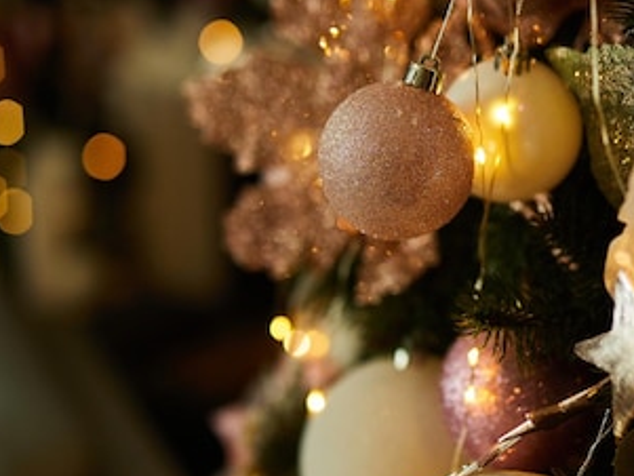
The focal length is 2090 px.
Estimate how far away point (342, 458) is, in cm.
82.9
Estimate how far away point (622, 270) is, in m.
0.66
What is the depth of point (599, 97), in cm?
73.8
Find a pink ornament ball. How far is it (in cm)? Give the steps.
Location: (397, 161)
Opposite edges: (367, 87), (424, 234)
Apparent size = √((424 - 367)² + (234 - 87)²) = 158 px
Physical size ≈ 5.3 cm
Depth = focal length · physical size / apparent size = 2090 · 5.3 / 158 = 70.1 cm
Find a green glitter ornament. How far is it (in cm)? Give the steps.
Location: (620, 106)
Opposite edges: (613, 45), (620, 203)
Apparent size = √((620 - 613)² + (203 - 45)²) = 158 px
Physical size ≈ 5.5 cm
Depth = focal length · physical size / apparent size = 2090 · 5.5 / 158 = 72.8 cm
